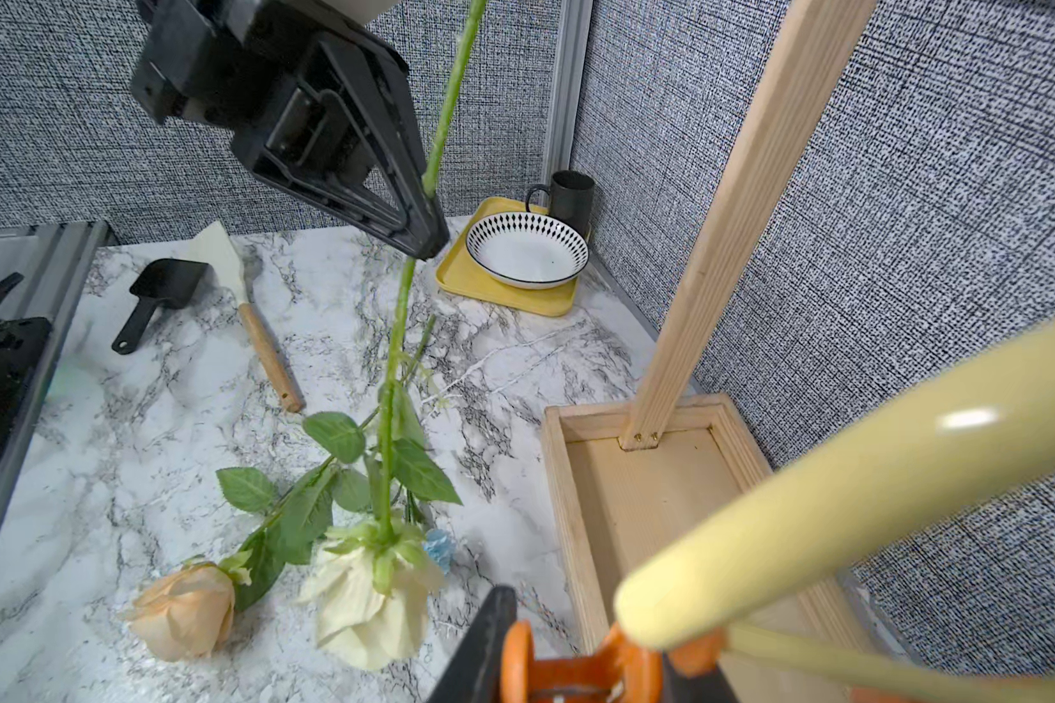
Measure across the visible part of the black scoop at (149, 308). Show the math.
True span ≈ 14.3 cm
Opposite edges: (117, 352), (185, 260)
Span in the image = √((185 − 117)² + (352 − 260)²) = 114 px
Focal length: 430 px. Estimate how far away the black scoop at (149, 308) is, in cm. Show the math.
Distance from the camera = focal length × true span / span in the image = 430 × 14.3 / 114 = 53.9 cm
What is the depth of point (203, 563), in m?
0.330
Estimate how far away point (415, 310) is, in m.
0.625
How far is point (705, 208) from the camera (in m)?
0.587
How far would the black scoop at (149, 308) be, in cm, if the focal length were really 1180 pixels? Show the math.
Distance from the camera = focal length × true span / span in the image = 1180 × 14.3 / 114 = 148.0 cm
